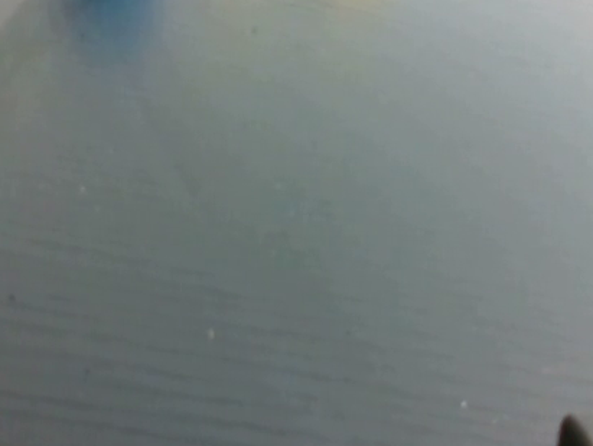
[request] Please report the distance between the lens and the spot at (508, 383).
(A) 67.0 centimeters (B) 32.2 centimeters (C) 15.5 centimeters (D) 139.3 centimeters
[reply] (C)
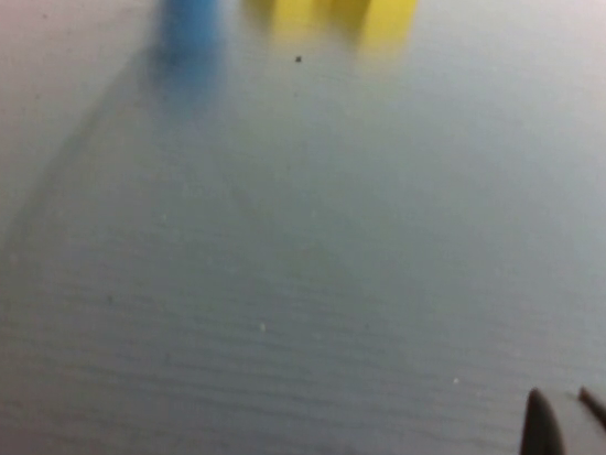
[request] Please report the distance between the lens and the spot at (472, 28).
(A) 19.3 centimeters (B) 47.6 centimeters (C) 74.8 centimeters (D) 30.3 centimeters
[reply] (D)
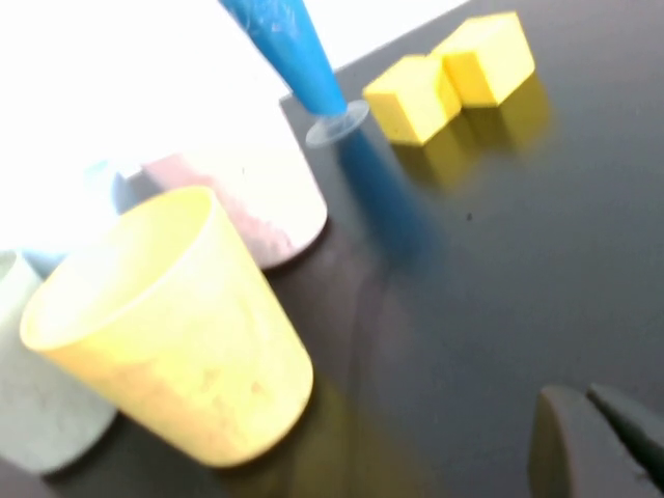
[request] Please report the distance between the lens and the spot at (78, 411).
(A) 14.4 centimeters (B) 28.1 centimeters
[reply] (B)
